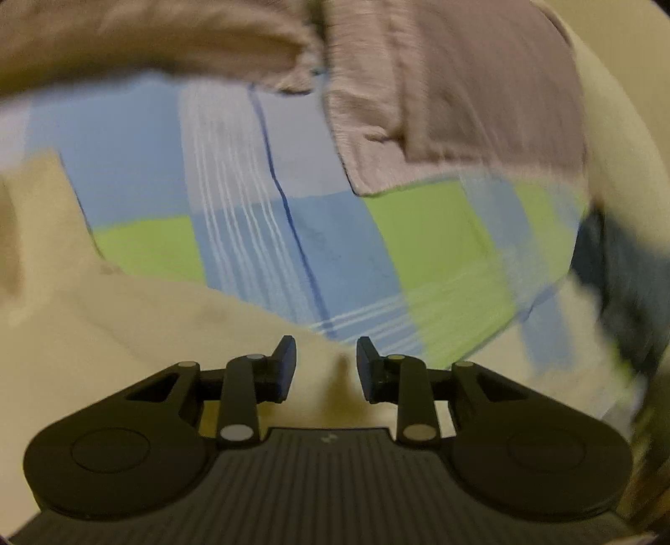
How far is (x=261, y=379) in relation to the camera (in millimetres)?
99

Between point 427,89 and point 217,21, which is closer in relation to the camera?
point 217,21

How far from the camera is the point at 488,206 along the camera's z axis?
0.321 m

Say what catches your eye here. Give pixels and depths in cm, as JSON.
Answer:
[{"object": "checked bed sheet", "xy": [260, 235], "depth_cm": 20.2}, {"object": "cream garment", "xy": [105, 336], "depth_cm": 14.3}]

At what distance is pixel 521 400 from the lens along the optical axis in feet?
0.210

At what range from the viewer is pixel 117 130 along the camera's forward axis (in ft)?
0.570

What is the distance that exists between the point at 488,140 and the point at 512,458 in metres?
0.422

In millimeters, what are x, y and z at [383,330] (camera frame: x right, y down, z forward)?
(41, 45, 218)

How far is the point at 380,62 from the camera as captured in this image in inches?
9.94

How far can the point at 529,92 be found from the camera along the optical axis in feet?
1.251

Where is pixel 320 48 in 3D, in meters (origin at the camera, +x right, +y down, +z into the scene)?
(-0.007, -0.225, 0.263)

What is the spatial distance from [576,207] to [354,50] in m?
0.546

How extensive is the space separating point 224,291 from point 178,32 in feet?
0.767

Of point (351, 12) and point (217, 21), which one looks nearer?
point (217, 21)

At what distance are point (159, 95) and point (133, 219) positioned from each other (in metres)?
0.109

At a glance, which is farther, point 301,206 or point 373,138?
point 373,138

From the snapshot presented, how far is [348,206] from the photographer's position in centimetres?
23.9

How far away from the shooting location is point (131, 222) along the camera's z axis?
16.7 cm
